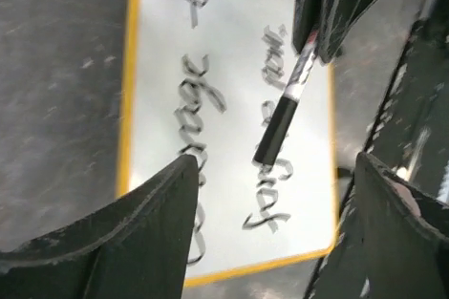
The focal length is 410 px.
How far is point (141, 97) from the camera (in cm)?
29.5
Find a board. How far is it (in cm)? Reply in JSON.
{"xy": [210, 58], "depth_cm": 35.3}
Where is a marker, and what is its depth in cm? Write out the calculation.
Pixel: (275, 132)
Endpoints: (262, 164), (315, 43)
Span in pixels = √((315 − 262)² + (164 − 43)²) = 132 px
Physical span ≈ 7.5 cm
Depth = focal length × physical span / span in pixels = 410 × 7.5 / 132 = 23.3 cm
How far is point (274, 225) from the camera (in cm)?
39.2
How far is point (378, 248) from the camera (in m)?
0.114
